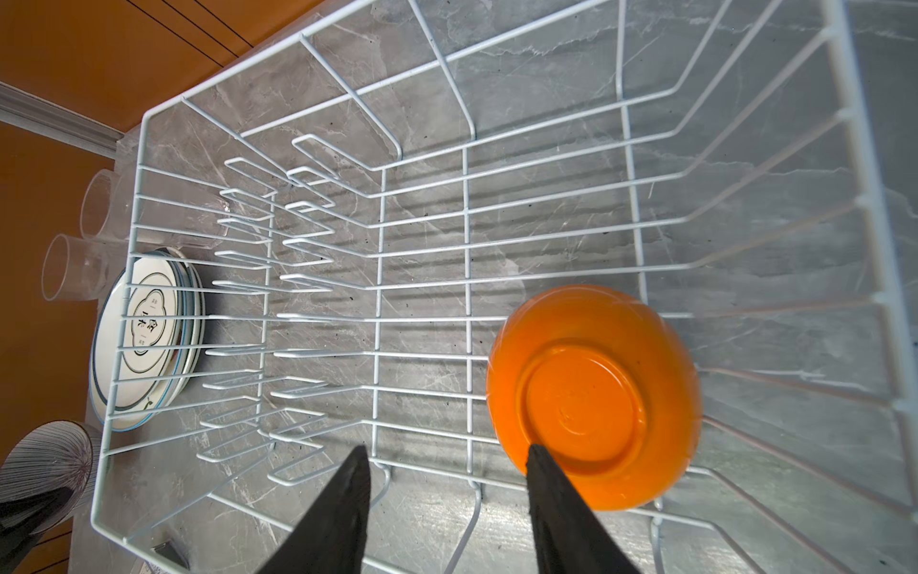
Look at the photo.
**Which is closest to the gripper fingers — the dish rack located at (467, 238) or the orange bowl located at (591, 398)?**
The orange bowl.

